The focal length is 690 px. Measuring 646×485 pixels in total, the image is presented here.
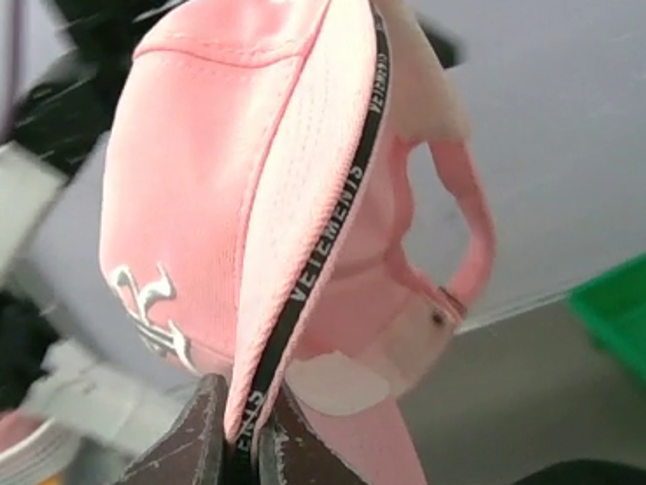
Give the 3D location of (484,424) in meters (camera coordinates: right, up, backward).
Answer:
(0.175, -0.200, -0.754)

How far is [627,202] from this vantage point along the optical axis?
0.902 m

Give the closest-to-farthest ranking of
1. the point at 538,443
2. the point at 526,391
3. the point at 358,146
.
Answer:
the point at 358,146, the point at 538,443, the point at 526,391

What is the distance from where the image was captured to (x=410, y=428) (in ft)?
2.594

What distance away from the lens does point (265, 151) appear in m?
0.137

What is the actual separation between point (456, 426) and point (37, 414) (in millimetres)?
445

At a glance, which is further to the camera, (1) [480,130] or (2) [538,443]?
(1) [480,130]

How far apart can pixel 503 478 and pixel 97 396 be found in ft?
1.336

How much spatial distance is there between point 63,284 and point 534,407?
62.6 centimetres

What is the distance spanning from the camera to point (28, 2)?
29.49 inches

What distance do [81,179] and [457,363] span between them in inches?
20.57

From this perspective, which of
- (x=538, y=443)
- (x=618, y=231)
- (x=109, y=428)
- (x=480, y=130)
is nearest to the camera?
(x=109, y=428)

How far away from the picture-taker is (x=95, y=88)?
432 millimetres

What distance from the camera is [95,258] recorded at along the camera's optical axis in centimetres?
90.9

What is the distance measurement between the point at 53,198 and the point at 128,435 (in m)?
0.246

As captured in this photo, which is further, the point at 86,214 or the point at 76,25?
the point at 86,214

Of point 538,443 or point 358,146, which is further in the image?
point 538,443

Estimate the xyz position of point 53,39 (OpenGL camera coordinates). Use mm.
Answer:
(-305, 230, -768)

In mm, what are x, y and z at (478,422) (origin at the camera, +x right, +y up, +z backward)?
(171, -199, -758)

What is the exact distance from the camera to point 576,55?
0.804 meters

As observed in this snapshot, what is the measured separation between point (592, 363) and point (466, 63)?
0.361m

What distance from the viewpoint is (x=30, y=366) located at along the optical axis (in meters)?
0.560

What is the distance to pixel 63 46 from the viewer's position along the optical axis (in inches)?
30.39
